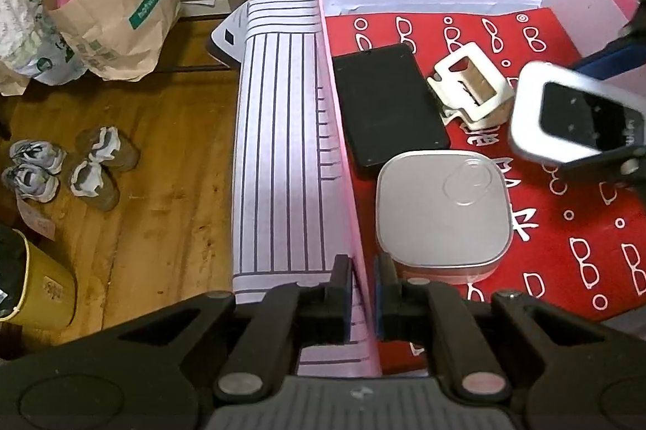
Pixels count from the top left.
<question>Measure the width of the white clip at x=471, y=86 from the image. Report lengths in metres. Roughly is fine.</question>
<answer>0.06</answer>
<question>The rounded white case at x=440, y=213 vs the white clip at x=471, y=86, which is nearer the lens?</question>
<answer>rounded white case</answer>
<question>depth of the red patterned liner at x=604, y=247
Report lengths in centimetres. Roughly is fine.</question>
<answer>22</answer>
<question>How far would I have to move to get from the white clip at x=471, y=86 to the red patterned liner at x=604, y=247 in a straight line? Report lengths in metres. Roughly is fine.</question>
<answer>0.14</answer>
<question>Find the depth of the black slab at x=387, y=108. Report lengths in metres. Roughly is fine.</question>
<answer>0.26</answer>
